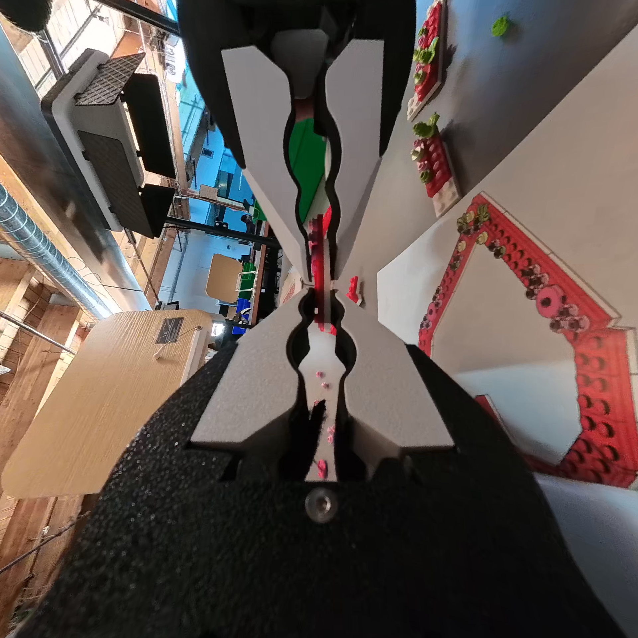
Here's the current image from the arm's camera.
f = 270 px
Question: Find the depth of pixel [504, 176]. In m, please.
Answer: 0.119

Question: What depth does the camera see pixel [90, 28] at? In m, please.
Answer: 3.726

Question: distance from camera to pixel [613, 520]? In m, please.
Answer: 0.069

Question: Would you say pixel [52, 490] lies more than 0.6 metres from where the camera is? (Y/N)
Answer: N

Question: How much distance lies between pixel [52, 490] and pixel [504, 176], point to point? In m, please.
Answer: 0.580

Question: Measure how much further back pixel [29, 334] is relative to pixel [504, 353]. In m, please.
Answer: 3.469

